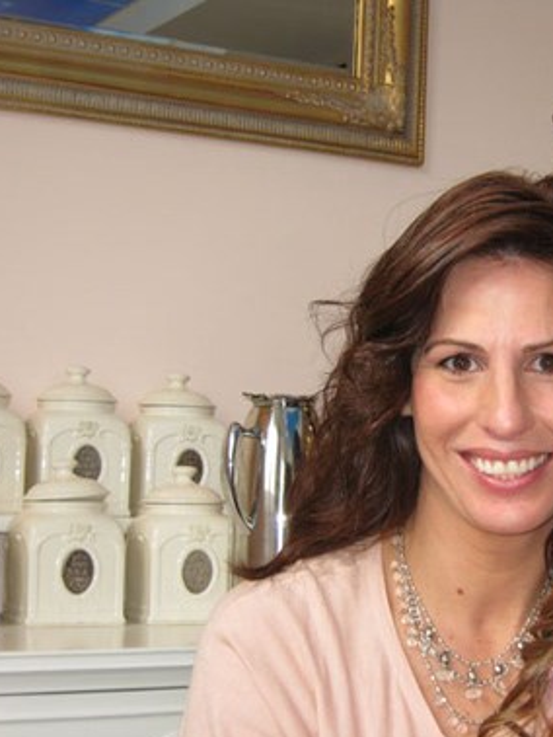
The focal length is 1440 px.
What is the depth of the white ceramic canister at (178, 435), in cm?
226.4
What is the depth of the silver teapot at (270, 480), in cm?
216.4
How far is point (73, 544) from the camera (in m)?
2.076
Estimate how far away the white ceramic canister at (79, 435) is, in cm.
219.3
